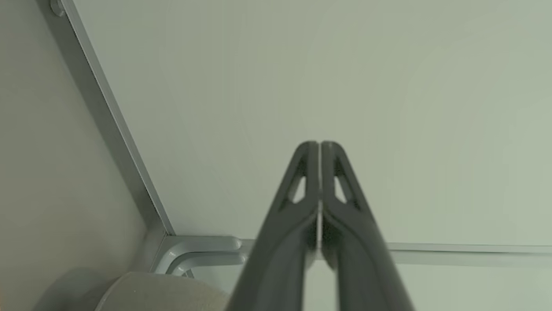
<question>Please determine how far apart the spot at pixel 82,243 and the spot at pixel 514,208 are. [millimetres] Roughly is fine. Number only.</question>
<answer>834</answer>
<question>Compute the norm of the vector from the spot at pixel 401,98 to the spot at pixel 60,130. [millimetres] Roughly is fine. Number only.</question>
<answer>589</answer>
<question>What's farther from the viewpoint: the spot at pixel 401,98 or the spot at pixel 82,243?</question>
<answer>spot at pixel 82,243</answer>
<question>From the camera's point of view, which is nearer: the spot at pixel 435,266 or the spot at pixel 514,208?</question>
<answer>spot at pixel 514,208</answer>
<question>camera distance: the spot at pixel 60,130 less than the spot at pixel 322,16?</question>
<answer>no</answer>
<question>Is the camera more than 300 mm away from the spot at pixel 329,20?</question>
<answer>yes</answer>
